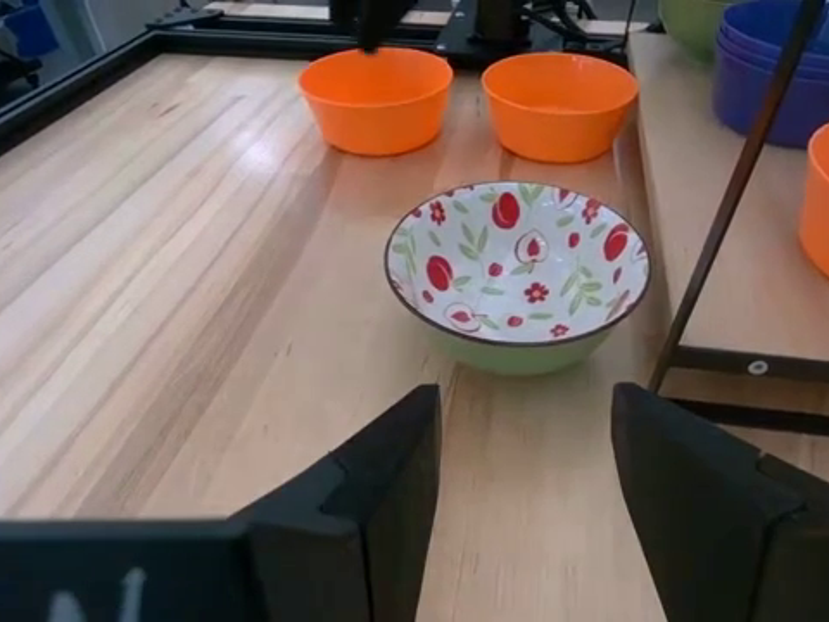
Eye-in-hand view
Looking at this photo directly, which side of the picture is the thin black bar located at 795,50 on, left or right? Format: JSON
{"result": "right"}

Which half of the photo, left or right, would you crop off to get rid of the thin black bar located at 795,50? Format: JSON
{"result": "right"}

